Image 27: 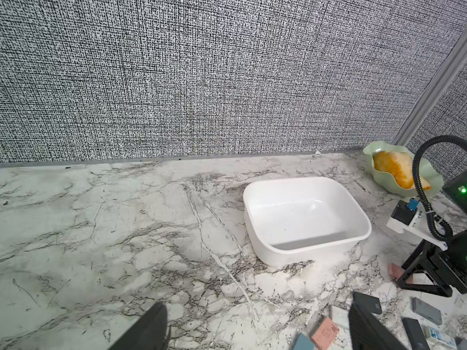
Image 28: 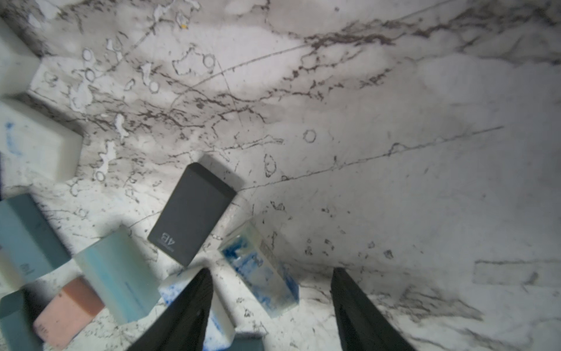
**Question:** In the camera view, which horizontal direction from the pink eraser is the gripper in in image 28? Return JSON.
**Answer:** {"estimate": "right"}

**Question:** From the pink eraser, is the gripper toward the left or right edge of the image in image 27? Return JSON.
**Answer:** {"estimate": "left"}

